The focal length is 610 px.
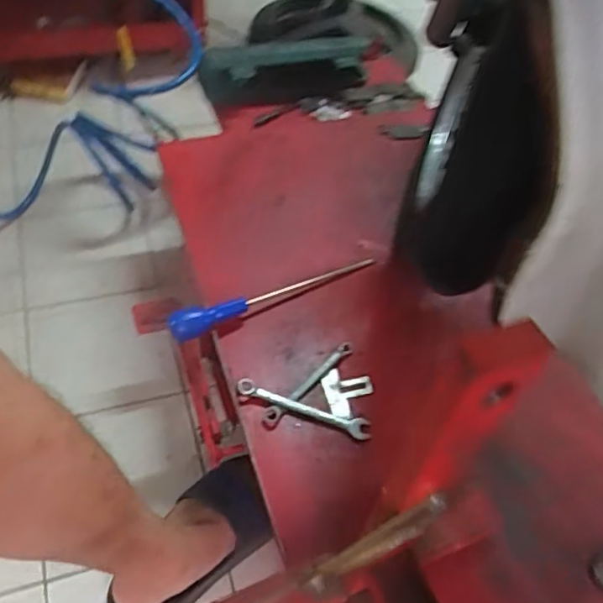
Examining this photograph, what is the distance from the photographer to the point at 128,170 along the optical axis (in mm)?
1004

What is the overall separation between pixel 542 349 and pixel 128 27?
42.73 inches

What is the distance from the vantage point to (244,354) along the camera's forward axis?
0.69 metres

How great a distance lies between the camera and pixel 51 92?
3.855 feet

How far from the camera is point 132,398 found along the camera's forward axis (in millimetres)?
842

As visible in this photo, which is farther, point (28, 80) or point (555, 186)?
point (28, 80)

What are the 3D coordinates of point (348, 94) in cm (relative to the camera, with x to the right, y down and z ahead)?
(7.4, -32.3, 95.1)

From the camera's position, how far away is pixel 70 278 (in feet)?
3.12

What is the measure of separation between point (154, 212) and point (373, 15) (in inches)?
27.34

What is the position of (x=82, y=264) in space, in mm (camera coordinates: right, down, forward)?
(-348, -58, 971)

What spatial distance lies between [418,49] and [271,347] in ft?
2.87

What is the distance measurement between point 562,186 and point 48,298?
32.16 inches

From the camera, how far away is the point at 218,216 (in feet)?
2.86

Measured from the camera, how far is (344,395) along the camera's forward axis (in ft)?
2.17

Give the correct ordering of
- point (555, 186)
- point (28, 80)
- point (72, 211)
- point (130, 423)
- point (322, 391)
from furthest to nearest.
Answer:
point (28, 80) > point (72, 211) > point (130, 423) > point (322, 391) > point (555, 186)

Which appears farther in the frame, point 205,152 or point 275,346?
point 205,152

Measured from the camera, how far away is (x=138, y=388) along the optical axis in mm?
848

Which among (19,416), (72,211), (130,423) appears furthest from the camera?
(72,211)

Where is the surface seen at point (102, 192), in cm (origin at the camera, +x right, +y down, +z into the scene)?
(-33.8, -18.4, 103.4)

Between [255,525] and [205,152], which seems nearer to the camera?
[255,525]

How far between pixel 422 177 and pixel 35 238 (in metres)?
0.62

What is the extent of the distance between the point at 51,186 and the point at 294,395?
62.0 centimetres

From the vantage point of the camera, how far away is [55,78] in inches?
46.02
